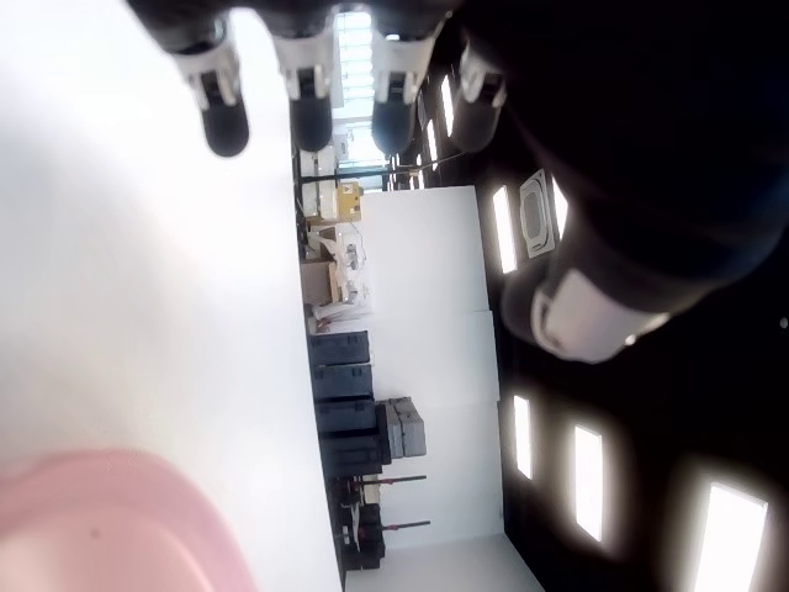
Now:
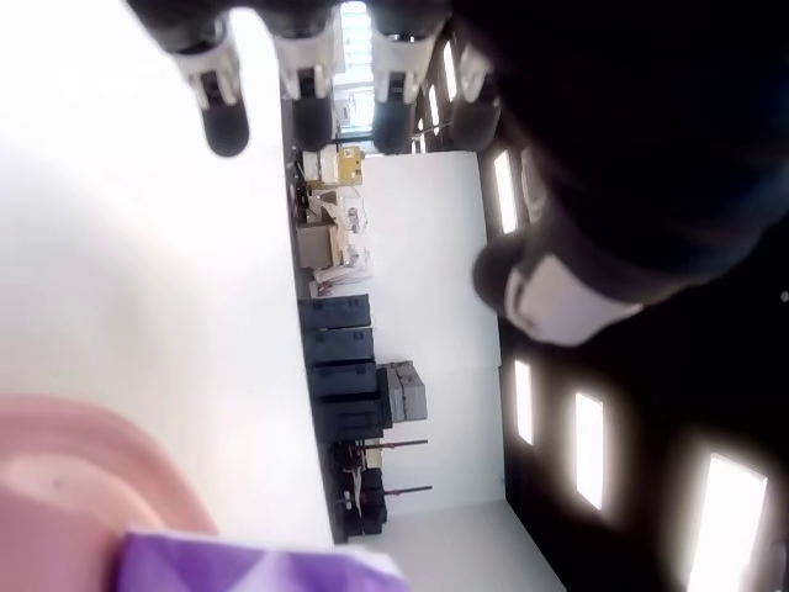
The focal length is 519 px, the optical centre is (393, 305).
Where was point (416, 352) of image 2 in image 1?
[413, 388]
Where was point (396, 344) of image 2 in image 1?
[393, 381]
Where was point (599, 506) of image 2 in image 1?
[599, 537]
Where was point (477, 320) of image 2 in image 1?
[476, 356]
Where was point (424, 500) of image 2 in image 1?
[423, 534]
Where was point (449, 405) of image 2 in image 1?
[447, 440]
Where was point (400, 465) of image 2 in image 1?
[398, 501]
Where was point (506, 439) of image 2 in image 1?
[504, 474]
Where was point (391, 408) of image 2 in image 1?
[390, 445]
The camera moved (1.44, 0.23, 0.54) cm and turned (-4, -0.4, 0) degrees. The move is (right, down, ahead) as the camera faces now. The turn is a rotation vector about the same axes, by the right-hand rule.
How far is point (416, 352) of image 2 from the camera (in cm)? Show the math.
In image 1: (413, 388)
Lens distortion: small
With the camera's turn undone = (413, 388) rotated by (4, 0.4, 0) degrees = (416, 351)
Disparity in y = 351 - 352 = -1 px, too small to triangulate
Depth by eye ~ 467.9 cm
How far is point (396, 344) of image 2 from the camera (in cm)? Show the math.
In image 1: (393, 381)
Lens distortion: small
With the camera's turn undone = (393, 381) rotated by (4, 0.4, 0) degrees = (397, 344)
Disparity in x = 397 - 396 = 1 px, too small to triangulate
Depth by eye ~ 464.8 cm
